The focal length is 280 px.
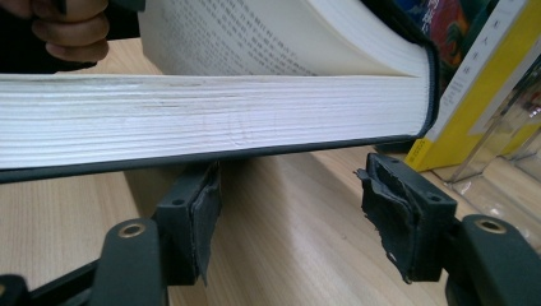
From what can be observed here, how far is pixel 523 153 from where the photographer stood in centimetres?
29.6

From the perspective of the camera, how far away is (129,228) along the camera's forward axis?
0.064 m

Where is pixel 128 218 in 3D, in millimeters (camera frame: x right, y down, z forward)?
(-105, 48, 205)

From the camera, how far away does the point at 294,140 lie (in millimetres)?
107

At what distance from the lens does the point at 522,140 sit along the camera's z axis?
0.282 metres

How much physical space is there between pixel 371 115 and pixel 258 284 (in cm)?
12.8

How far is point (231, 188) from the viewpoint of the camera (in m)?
0.237

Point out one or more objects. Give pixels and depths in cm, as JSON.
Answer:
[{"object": "page block", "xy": [211, 120], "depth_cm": 9.7}]

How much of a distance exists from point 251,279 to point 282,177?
9.6 cm

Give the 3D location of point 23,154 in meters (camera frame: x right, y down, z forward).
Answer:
(-0.073, 0.000, 0.081)

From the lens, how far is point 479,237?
60 millimetres

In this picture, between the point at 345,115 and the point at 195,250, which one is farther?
the point at 345,115

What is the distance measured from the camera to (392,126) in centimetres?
11.9

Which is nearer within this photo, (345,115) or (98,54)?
(345,115)

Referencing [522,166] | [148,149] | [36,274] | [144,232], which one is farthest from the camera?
[522,166]

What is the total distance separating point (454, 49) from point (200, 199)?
25.0cm

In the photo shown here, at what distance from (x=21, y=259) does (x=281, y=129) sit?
0.194m

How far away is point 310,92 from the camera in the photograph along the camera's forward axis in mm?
107
